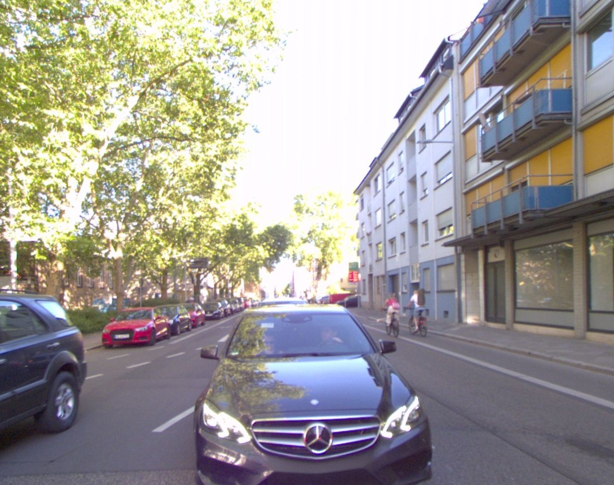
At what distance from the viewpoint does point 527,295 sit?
17.4m

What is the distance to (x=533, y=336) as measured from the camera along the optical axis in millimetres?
15801

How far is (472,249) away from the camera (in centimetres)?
2095

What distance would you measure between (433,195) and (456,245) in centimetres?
626

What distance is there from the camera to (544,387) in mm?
8318

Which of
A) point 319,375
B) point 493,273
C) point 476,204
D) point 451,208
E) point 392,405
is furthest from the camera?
point 451,208

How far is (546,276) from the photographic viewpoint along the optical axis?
17477mm

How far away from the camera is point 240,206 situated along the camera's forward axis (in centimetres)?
3760

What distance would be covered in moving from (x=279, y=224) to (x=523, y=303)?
35.8 m

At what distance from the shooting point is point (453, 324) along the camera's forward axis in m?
22.1

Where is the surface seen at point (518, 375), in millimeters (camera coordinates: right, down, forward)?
(4424, 2844, 9652)

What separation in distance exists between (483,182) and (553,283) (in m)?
4.96

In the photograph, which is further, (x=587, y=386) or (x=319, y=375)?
(x=587, y=386)

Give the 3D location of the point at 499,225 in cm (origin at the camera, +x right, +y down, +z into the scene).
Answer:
(624, -46, 1568)

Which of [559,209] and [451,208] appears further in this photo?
[451,208]

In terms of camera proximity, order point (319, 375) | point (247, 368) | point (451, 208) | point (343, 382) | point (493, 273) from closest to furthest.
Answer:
point (343, 382), point (319, 375), point (247, 368), point (493, 273), point (451, 208)

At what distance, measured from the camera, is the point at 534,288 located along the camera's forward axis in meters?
17.4

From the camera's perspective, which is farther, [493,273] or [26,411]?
[493,273]

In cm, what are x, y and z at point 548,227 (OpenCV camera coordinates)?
(758, -35, 1524)

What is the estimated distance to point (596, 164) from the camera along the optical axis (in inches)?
528

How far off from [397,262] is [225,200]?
1394cm

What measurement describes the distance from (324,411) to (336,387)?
570mm

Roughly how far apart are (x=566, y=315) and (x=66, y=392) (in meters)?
14.2
